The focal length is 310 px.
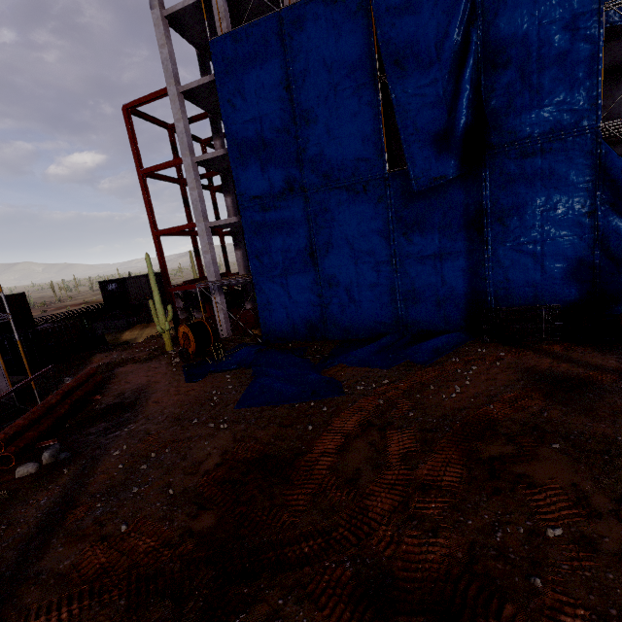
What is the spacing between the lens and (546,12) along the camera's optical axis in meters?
11.6

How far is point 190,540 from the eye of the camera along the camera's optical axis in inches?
240

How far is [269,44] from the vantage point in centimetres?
1482

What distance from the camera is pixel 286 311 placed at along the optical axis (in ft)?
58.3

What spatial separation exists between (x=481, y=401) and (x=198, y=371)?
1234 centimetres

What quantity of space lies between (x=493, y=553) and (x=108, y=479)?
353 inches

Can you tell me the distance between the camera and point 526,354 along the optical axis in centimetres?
1171

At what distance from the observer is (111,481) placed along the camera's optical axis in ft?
26.9

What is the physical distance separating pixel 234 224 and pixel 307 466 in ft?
56.3

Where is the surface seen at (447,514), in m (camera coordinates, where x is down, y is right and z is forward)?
(3.73, 2.50, 5.70)

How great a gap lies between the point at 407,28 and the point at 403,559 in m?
17.7

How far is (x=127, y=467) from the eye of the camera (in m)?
8.66

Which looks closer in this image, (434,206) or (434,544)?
(434,544)

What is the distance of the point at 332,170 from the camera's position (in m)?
15.2

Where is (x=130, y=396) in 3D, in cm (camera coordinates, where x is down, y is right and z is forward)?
(375, -794, 1370)

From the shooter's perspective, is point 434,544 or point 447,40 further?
point 447,40

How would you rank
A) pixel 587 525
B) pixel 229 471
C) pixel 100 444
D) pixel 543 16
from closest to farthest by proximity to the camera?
pixel 587 525
pixel 229 471
pixel 100 444
pixel 543 16

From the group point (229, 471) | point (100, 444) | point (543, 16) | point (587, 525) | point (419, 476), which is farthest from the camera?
point (543, 16)

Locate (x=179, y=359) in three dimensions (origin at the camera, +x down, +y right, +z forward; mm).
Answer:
(2782, -7615, 17984)

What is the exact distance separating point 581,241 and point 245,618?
16.5 m

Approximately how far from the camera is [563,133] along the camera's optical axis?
12.3 m

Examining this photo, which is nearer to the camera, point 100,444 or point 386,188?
point 100,444

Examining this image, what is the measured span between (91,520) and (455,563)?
741 cm
